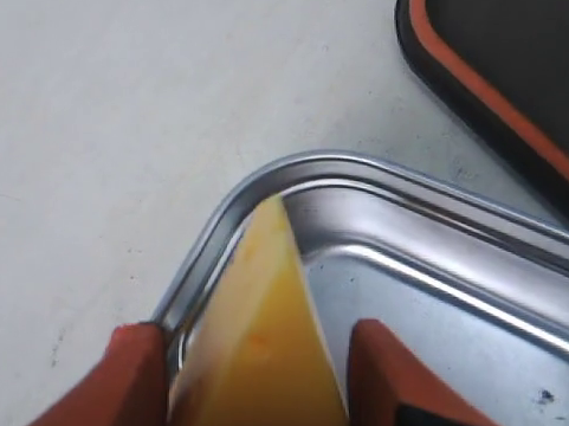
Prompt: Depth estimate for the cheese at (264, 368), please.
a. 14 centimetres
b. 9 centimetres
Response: b

